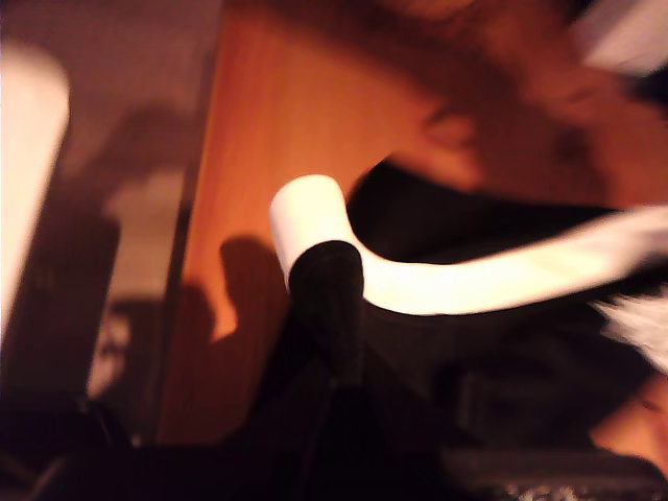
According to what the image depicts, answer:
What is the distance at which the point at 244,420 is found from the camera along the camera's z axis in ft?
0.798

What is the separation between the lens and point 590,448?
30.6cm

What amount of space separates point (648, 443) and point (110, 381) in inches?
13.48

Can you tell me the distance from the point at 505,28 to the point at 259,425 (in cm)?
50.0

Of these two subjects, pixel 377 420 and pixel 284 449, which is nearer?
pixel 284 449

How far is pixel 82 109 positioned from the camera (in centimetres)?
28.6

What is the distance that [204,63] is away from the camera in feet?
1.088

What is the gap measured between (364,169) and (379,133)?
3.9 centimetres

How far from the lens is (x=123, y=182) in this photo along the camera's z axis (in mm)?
276

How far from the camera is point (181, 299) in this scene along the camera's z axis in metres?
0.259

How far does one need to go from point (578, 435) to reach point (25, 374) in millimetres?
317

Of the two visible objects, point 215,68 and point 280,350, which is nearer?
point 280,350

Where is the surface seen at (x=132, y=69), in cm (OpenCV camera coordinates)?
(-13.5, -11.8, 30.9)

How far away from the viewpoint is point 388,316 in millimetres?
291

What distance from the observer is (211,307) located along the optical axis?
0.859ft

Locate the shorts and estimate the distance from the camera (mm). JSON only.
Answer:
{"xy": [500, 343], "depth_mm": 313}

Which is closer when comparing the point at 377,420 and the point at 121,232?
the point at 377,420

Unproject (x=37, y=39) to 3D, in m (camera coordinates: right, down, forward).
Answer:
(-0.189, -0.132, 0.296)
